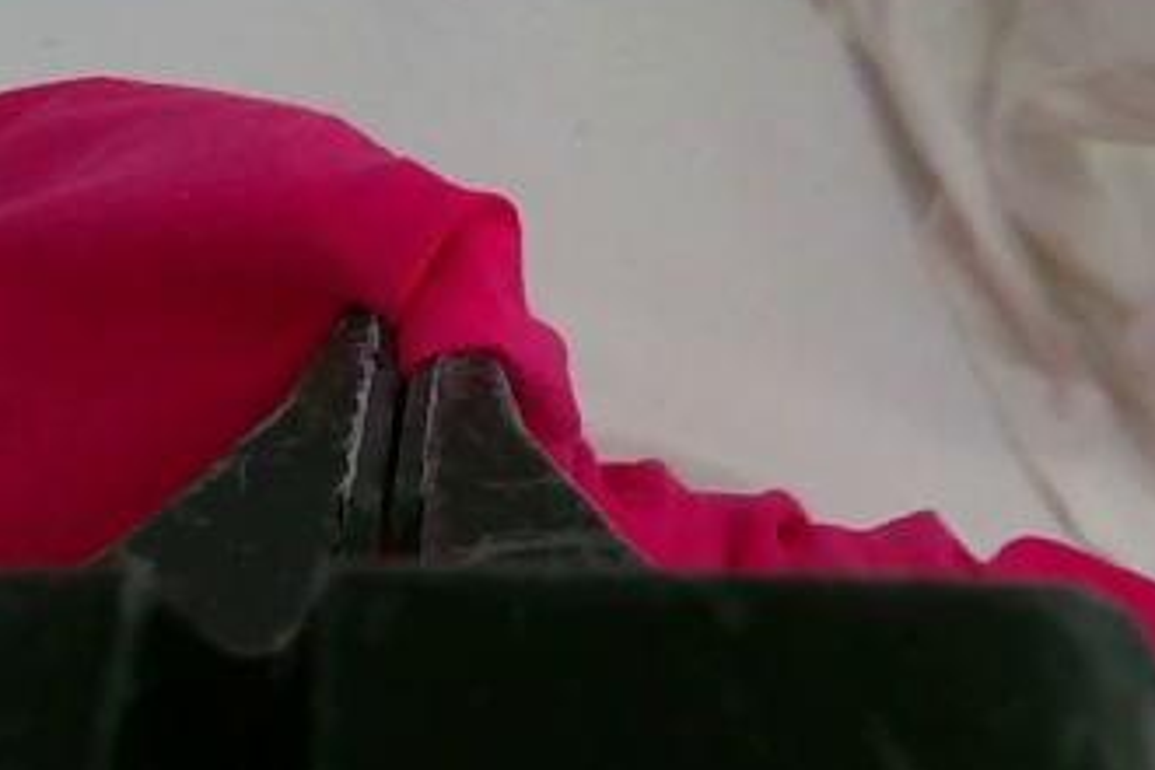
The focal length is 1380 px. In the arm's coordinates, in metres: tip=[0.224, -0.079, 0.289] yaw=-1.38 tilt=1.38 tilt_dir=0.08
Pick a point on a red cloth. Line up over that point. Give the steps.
Red cloth: pixel (71, 281)
Going straight down, the gripper lands at: (421, 342)
Error right in the picture ≈ -0.032 m
Error up in the picture ≈ 0.011 m
Picture right, in the arm's axes = (cos(yaw), sin(yaw)) = (cos(-1.38), sin(-1.38)) = (0.190, -0.982)
Picture up, in the arm's axes = (-sin(yaw), cos(yaw)) = (0.982, 0.190)
Move = error right · picture right + error up · picture up = -0.032 · (0.190, -0.982) + 0.011 · (0.982, 0.190) = (0.005, 0.034) m
Target = tip + move = (0.224, -0.079) + (0.005, 0.034) = (0.229, -0.045) m
Distance to move = √(0.005² + 0.034²) = 0.034 m
Lined up already (within 0.02 m)? 0.034 ≥ 0.02, so no
